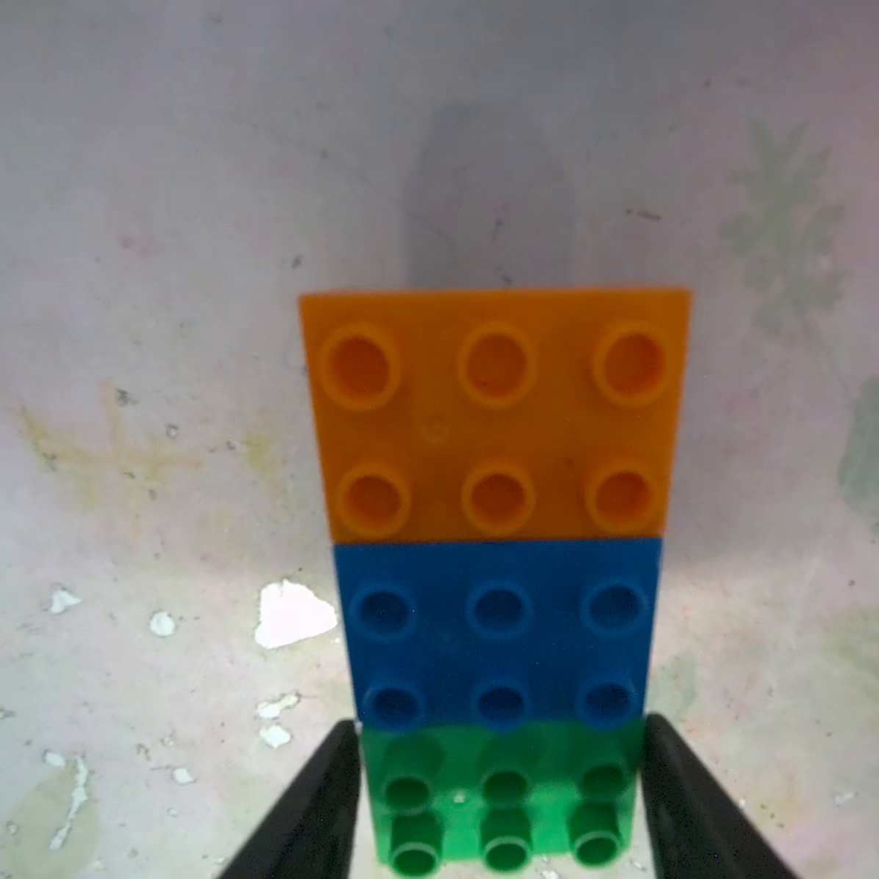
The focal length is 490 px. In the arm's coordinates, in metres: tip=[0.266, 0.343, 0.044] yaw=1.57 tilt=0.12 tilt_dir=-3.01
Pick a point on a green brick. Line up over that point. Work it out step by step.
Green brick: at (505, 800)
Where the gripper would land: (491, 737)
Offset right in the image ≈ 0.002 m
Offset up in the image ≈ -0.005 m
Image right, in the arm's axes = (cos(yaw), sin(yaw)) = (cos(1.57), sin(1.57)) = (0.001, 1.000)
Image up, in the arm's axes = (-sin(yaw), cos(yaw)) = (-1.000, 0.001)
Move = offset right × image right + offset up × image up = 0.002 × (0.001, 1.000) + (-0.005) × (-1.000, 0.001) = (0.005, 0.002) m
Goal = tip + move = (0.266, 0.343) + (0.005, 0.002) = (0.271, 0.345) m
Distance to move = √(0.005² + 0.002²) = 0.005 m
Lined up to begin with (within 0.02 m)? 0.005 < 0.02, so yes
